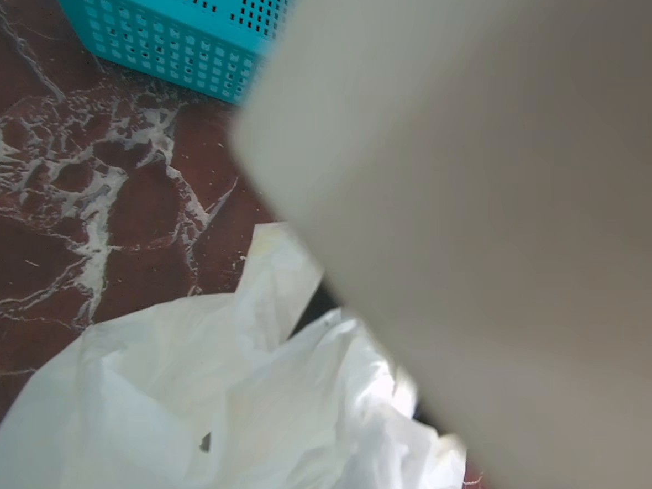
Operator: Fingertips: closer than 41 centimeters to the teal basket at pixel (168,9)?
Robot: yep
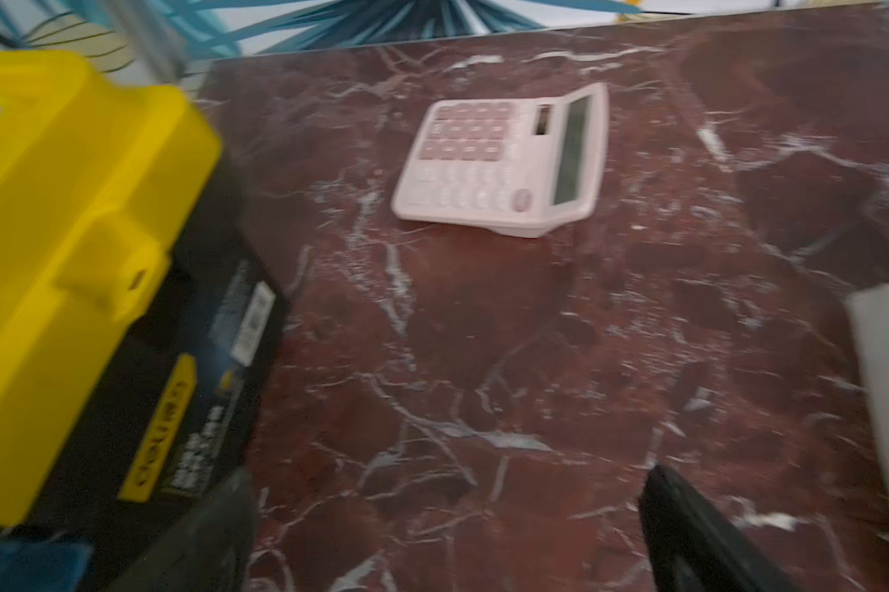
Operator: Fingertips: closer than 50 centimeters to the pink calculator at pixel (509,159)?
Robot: yep
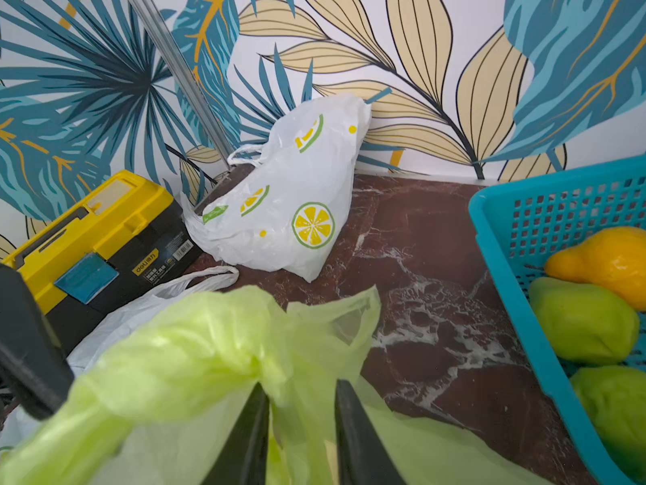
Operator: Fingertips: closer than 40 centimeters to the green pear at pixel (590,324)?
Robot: yep
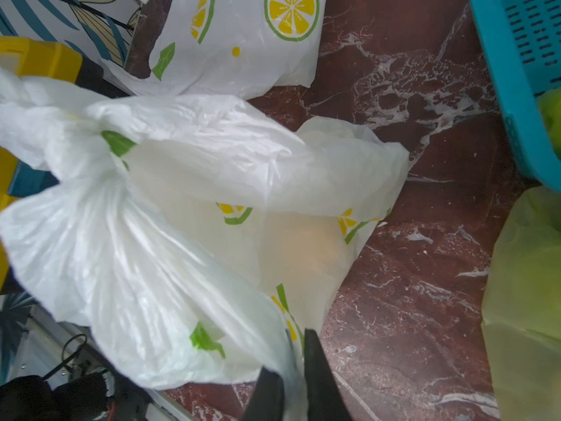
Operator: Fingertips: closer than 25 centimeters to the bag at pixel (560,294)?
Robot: yep
